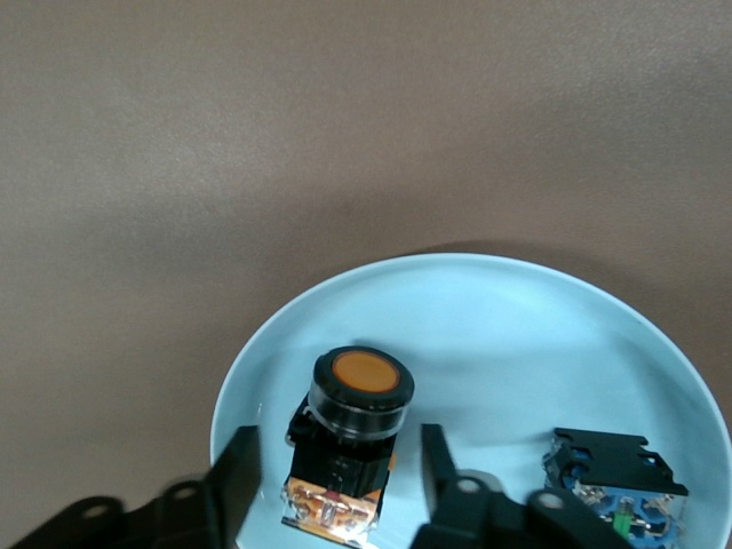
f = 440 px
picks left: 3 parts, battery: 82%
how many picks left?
3 parts
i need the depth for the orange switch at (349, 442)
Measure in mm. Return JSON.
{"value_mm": 144}
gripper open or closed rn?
Open
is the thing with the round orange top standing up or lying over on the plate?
It's lying over at an angle, with the orange top toward the far side of the plate.
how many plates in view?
There is one plate.
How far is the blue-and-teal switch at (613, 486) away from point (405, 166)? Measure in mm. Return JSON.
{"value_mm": 121}
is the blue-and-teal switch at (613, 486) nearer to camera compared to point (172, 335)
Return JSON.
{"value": true}
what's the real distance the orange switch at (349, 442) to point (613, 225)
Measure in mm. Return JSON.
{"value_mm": 111}
